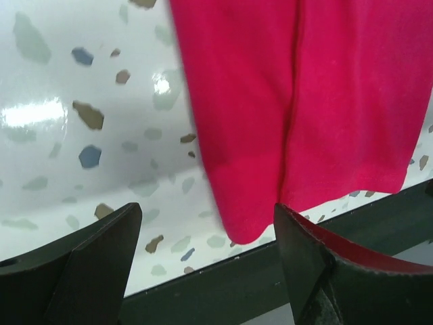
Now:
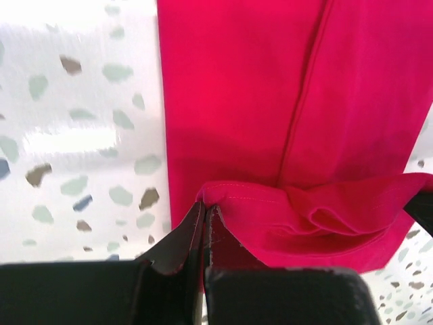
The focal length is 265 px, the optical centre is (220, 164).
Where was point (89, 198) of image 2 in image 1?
out of view
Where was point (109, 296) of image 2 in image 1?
on the gripper
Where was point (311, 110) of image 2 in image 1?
out of view
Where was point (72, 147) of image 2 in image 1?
out of view
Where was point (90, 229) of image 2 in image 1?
out of view
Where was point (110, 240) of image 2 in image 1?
out of view
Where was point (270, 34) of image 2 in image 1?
out of view
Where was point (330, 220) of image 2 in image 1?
out of view
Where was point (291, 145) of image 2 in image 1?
out of view
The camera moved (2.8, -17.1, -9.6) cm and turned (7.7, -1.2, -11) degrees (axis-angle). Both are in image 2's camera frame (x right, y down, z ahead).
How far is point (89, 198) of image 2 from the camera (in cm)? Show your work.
In image 1: out of view, so can't triangulate
Estimated depth ~ 18.7 cm
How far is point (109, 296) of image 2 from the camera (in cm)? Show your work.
In image 1: it moves with the camera, so can't triangulate
Estimated depth ~ 3.1 cm
